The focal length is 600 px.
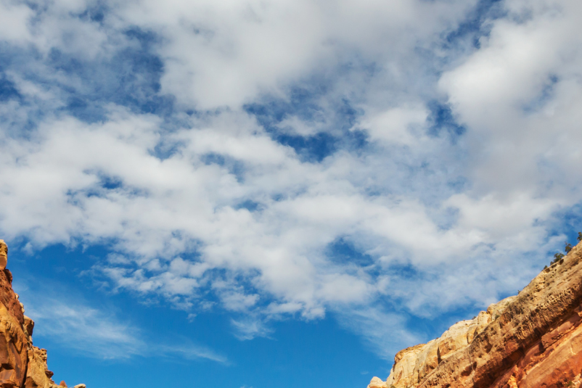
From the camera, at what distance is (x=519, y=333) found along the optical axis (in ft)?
157

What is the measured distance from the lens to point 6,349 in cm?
2886

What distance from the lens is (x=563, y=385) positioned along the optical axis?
42.0 metres

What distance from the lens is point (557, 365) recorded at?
4317 centimetres

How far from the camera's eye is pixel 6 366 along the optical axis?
93.6 ft

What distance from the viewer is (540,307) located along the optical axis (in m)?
46.7

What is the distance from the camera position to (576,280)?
44279mm
